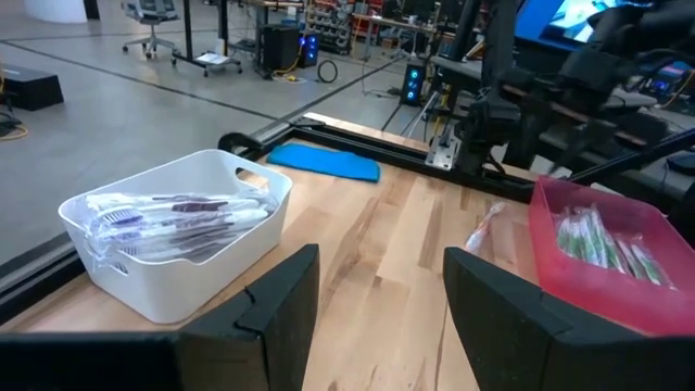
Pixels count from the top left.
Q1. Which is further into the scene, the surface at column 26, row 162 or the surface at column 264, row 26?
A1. The surface at column 264, row 26

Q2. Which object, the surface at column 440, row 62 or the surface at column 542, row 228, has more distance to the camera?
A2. The surface at column 440, row 62

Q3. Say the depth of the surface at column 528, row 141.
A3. 0.442 m

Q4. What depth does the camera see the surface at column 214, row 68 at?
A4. 4.212 m

